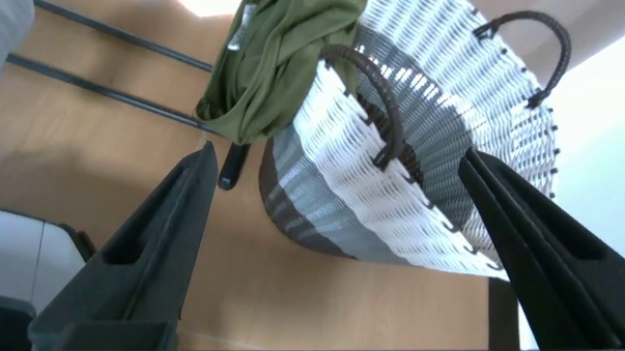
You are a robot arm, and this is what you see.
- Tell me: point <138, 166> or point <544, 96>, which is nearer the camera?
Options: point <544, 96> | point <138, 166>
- point <544, 96>
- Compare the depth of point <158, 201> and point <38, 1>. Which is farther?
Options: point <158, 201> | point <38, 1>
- point <38, 1>
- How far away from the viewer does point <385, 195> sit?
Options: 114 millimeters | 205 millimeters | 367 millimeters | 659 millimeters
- 367 millimeters
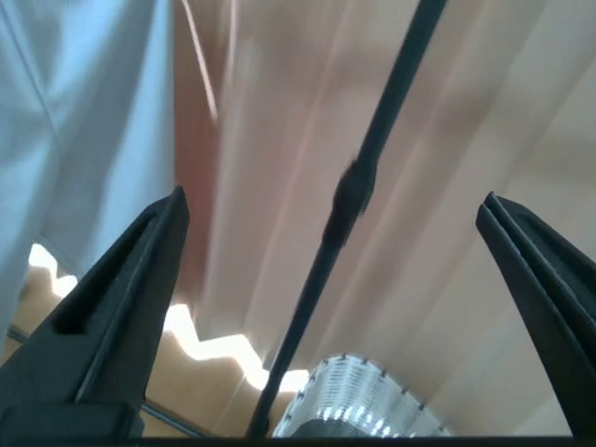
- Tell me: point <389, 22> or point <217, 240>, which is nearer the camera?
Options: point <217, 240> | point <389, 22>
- point <389, 22>
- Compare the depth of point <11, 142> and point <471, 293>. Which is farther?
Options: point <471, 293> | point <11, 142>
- point <471, 293>
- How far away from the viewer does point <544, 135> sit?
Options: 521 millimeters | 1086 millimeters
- 521 millimeters
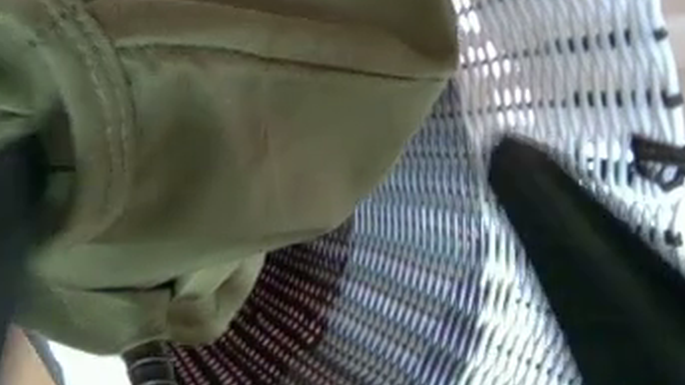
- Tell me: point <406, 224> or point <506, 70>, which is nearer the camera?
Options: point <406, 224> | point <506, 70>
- point <506, 70>
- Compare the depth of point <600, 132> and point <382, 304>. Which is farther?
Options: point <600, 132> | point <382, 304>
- point <382, 304>
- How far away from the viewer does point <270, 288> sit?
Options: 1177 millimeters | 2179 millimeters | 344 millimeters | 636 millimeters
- 636 millimeters
